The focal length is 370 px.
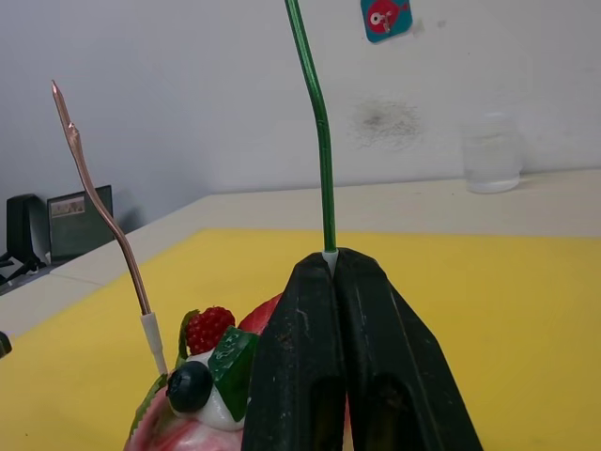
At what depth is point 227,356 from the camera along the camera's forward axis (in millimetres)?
113

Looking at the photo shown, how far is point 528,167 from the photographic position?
0.495m

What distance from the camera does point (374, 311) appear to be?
0.068m

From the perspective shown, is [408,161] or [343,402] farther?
[408,161]

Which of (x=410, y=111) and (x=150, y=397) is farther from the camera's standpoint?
(x=410, y=111)

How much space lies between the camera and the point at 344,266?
8.4 centimetres

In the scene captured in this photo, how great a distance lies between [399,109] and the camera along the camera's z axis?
0.571 m

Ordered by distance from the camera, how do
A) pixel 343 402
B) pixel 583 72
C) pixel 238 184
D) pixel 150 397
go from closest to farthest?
pixel 343 402
pixel 150 397
pixel 583 72
pixel 238 184

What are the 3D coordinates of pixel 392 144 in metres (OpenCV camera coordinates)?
(0.150, -0.129, 0.596)

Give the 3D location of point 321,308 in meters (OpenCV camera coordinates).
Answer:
(0.004, 0.016, 0.069)

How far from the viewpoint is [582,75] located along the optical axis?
0.434 meters

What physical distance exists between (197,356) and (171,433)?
0.079 feet

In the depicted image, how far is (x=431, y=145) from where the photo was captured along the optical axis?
56.1cm

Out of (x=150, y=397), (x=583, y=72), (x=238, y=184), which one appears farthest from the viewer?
(x=238, y=184)

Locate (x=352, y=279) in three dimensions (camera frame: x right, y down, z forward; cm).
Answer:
(1.1, 1.2, 7.7)

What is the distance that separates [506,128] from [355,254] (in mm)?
467

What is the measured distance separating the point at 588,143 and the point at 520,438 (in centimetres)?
44.4

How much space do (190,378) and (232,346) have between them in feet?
0.052

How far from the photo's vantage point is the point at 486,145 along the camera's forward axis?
458 mm

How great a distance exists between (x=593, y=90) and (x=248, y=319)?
1.689ft

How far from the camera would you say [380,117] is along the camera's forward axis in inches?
23.35

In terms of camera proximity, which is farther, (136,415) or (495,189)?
(495,189)

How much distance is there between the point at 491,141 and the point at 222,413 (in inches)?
18.32
